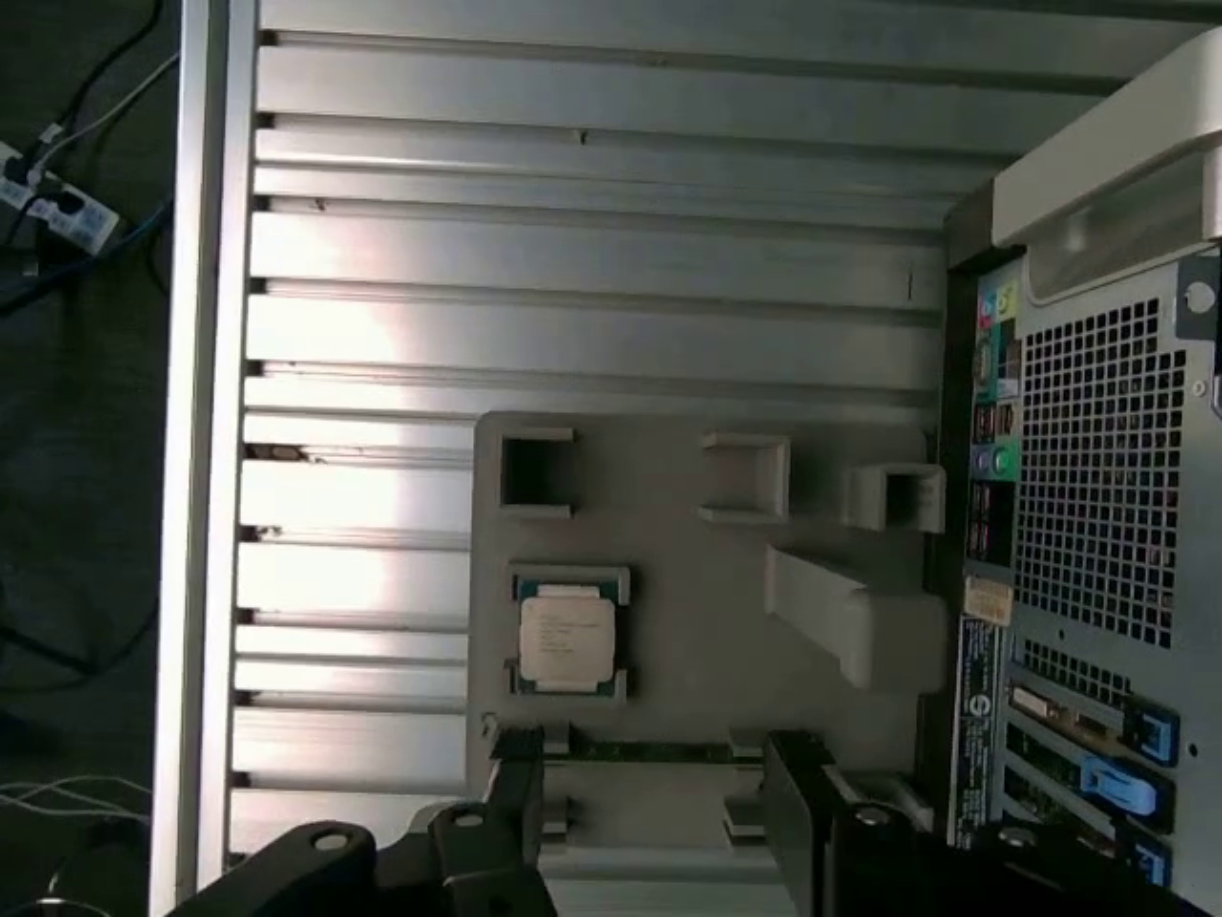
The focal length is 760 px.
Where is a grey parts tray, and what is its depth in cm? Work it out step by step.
Pixel: (680, 501)
Opposite edges: (692, 741), (700, 418)
Span in pixels = √((700 − 692)² + (741 − 418)²) = 323 px
Physical span ≈ 15.5 cm
Distance = focal length × physical span ÷ span in pixels = 760 × 15.5 ÷ 323 = 36.5 cm
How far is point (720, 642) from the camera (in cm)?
36.1
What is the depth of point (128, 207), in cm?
116.6
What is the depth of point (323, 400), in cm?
36.2
